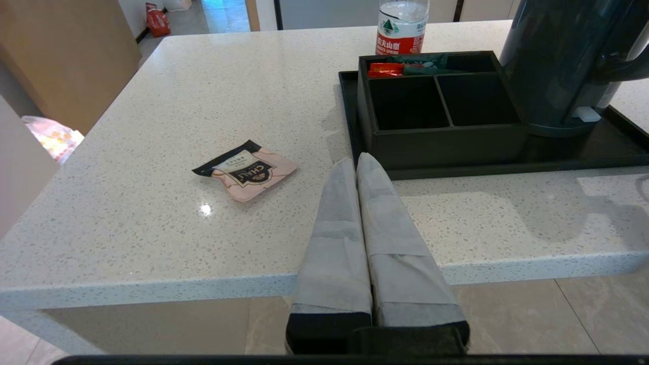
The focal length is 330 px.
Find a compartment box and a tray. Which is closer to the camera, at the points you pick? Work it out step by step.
Compartment box: at (440, 119), depth ~ 34.6 cm
Tray: at (614, 147), depth ~ 39.2 cm
Comparison: 34.6 < 39.2
Closer: compartment box
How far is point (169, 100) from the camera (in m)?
0.505
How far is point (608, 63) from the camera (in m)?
0.325
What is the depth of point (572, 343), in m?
1.042
